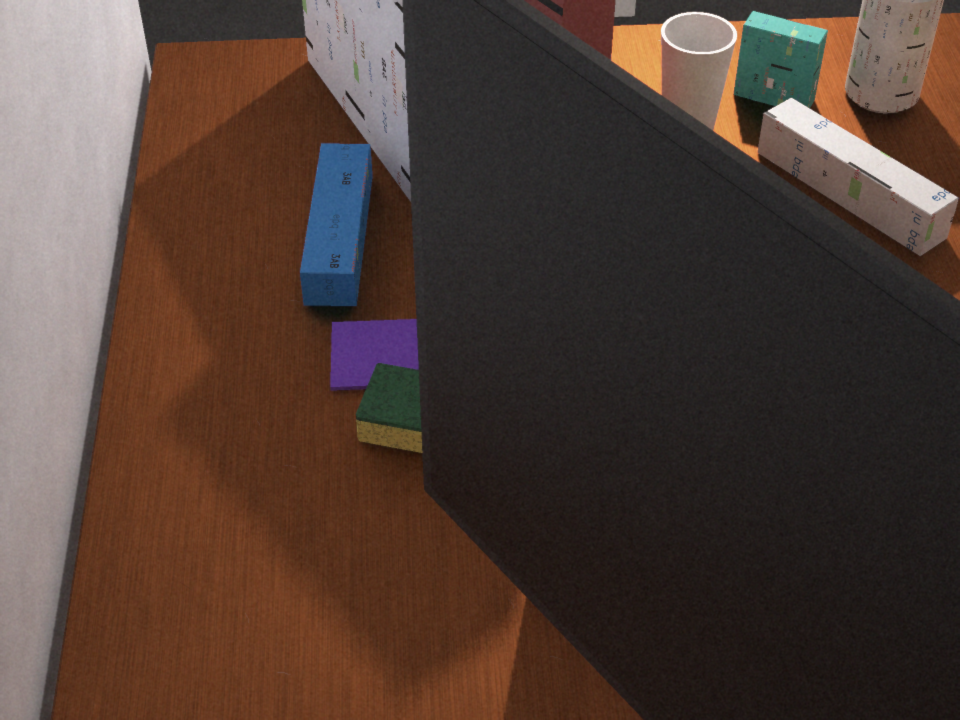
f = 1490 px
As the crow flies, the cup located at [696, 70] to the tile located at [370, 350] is 0.39 metres.
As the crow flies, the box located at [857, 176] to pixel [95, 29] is 0.66 metres.
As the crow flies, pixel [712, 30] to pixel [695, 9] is 1.99 metres.
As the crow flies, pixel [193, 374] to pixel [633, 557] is 0.55 metres.
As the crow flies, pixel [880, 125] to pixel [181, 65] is 0.68 metres.
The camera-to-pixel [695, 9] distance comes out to 3.26 metres.
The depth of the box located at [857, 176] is 1.28 metres.
